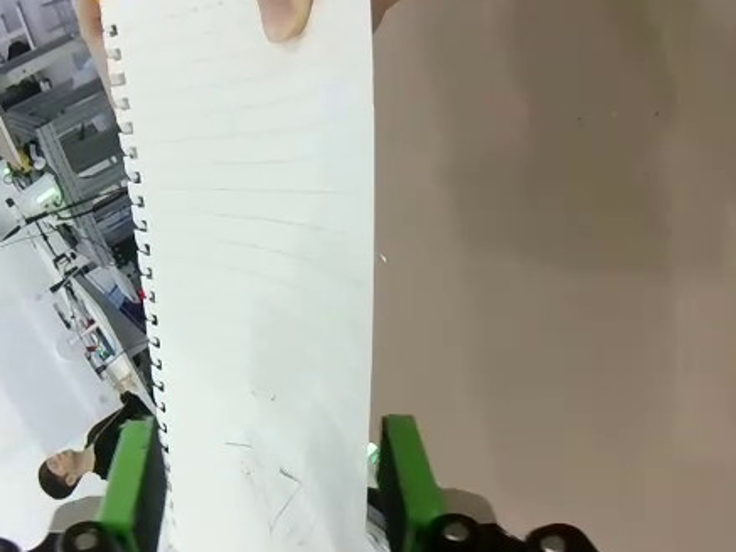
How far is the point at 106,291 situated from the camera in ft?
8.092

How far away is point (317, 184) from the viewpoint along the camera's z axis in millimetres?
150

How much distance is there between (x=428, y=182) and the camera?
34.2 cm

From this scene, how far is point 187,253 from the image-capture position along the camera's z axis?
0.196m

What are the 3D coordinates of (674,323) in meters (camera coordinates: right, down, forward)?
(0.142, 0.021, 0.259)

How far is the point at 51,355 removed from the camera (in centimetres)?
226.1

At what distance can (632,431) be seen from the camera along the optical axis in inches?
12.43

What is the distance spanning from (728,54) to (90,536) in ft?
0.759

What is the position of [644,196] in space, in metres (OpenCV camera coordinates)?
(0.116, -0.034, 0.240)

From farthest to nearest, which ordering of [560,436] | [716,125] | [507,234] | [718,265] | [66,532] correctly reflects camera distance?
[560,436]
[507,234]
[718,265]
[716,125]
[66,532]

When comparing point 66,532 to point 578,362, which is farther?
point 578,362

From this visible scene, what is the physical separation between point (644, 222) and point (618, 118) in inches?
1.85

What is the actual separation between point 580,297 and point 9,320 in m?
2.442

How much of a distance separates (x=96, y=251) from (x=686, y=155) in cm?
219.2

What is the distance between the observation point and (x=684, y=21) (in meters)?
0.185

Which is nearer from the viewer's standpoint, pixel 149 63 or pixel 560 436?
pixel 149 63

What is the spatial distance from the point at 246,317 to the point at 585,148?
0.534ft

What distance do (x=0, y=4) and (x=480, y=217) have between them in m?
3.605

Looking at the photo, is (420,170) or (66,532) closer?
(66,532)

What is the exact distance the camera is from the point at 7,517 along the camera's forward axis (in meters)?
2.123

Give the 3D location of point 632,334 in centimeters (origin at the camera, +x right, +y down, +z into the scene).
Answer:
(13.1, 2.7, 28.3)

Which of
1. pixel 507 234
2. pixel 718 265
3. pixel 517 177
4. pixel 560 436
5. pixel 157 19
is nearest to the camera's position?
pixel 157 19

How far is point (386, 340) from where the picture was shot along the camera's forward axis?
47.9 cm
